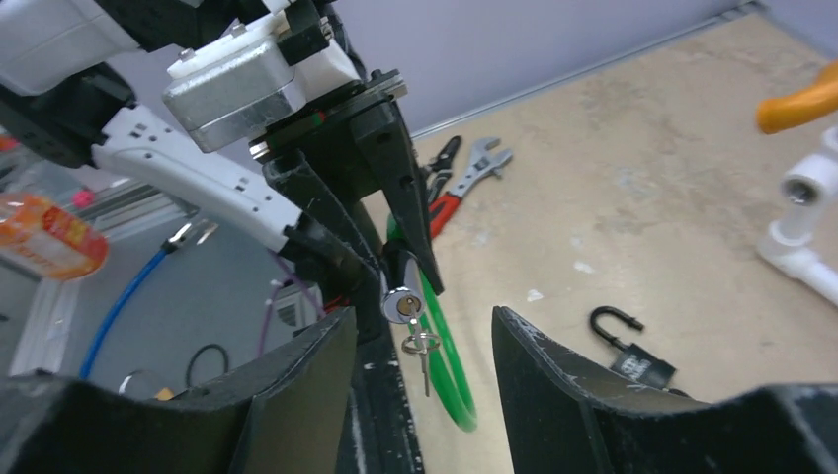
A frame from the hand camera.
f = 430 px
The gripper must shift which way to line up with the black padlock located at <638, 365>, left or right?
Right.
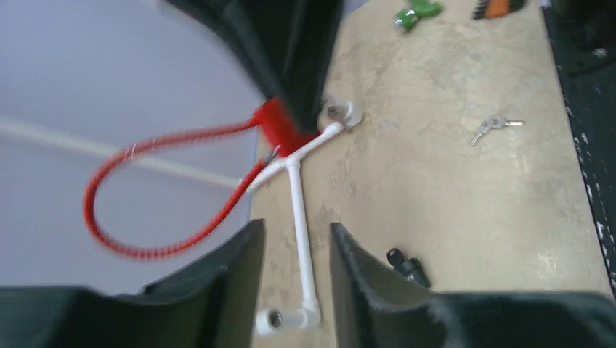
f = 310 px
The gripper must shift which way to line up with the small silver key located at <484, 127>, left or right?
Right.
